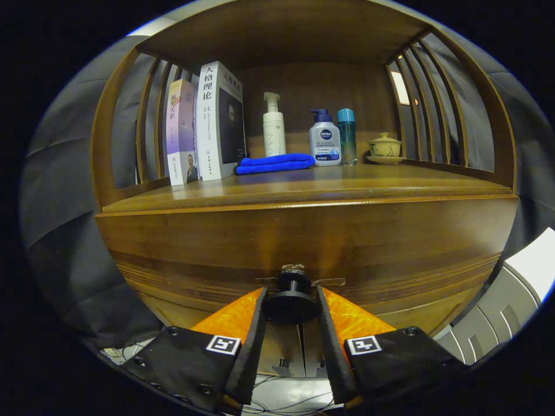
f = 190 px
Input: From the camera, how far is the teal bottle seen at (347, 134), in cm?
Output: roughly 34.3cm
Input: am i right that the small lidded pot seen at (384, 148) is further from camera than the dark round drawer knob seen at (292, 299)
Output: yes
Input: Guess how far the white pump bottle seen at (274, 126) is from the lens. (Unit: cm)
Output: roughly 34.6cm
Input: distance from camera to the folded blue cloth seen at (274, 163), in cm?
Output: roughly 31.6cm
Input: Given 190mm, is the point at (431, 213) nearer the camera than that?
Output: yes
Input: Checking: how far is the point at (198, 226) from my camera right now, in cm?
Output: roughly 14.2cm
